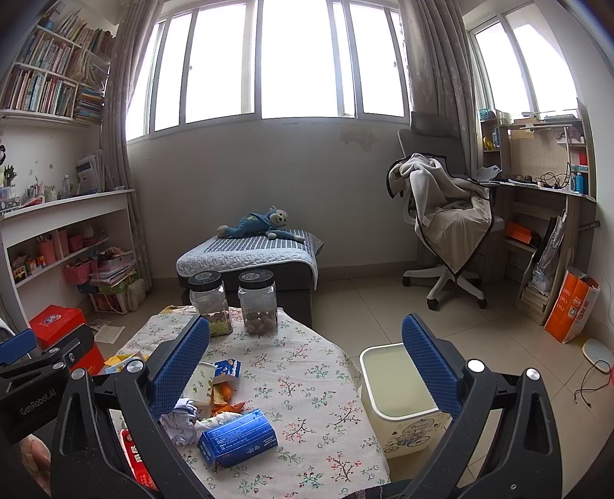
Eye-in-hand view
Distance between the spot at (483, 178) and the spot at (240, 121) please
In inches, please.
64.3 in.

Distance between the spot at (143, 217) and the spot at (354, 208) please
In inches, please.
55.9 in.

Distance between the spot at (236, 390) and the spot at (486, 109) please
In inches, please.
86.1 in.

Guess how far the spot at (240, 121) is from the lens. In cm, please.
124.9 cm.

